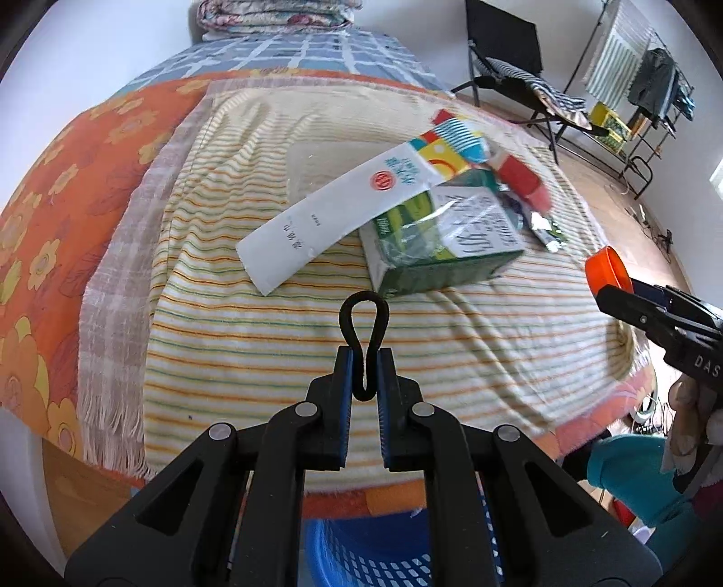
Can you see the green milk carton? Yes.
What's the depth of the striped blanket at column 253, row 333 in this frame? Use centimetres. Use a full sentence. The photo places the striped blanket at column 253, row 333 at a depth of 16 centimetres.
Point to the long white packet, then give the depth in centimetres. column 335, row 216, 16 centimetres
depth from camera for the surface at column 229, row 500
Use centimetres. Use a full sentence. From the lens, the surface at column 229, row 500 is about 5 centimetres away.
